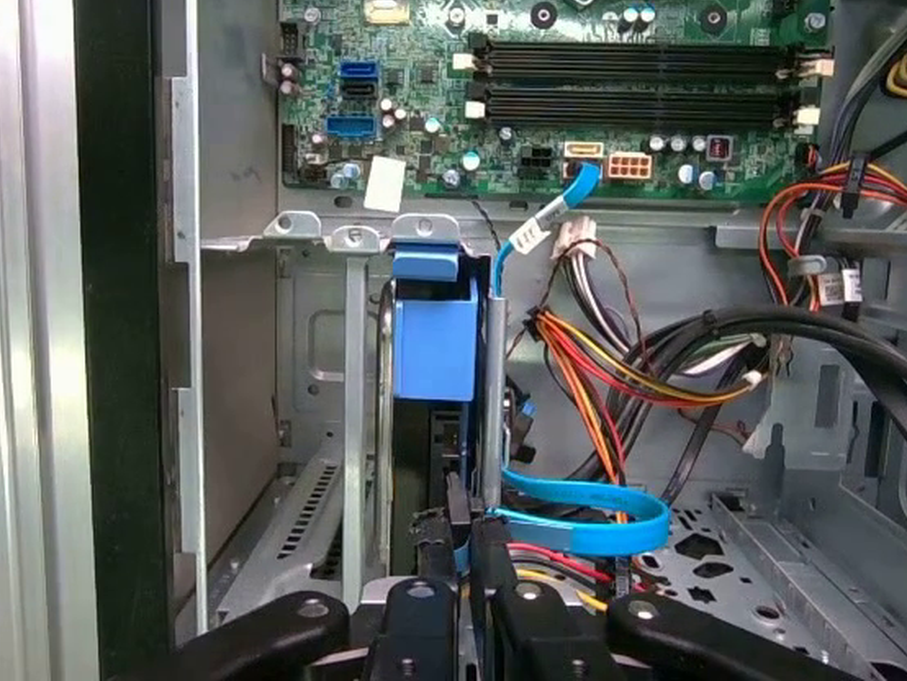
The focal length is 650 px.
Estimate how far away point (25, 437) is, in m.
0.349
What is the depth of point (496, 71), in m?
0.290
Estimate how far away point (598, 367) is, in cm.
25.0
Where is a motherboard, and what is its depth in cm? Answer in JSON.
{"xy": [493, 43], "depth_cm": 28.8}
